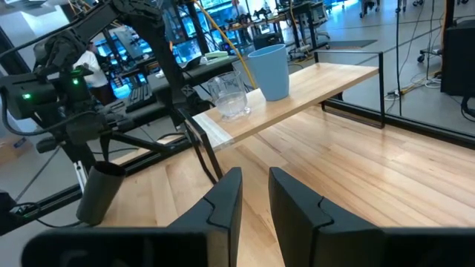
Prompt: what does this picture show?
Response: it's a tilted view of a wooden tabletop with a few containers and a black robot arm, in what looks like a lab or office.

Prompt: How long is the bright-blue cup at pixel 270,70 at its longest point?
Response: 11.5 centimeters

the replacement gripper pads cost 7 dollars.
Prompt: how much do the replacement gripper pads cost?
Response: they cost 7 dollars.

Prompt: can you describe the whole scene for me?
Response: a light wooden work surface fills much of the view, with a clear cup and a blue container on a raised wooden section. a black robot arm with cables reaches in from the left, and dark gripper fingers poke up from the bottom edge. behind it all there's a grey floor with chairs, cables and some big windows.

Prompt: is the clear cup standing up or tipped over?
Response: the clear cup is standing upright.

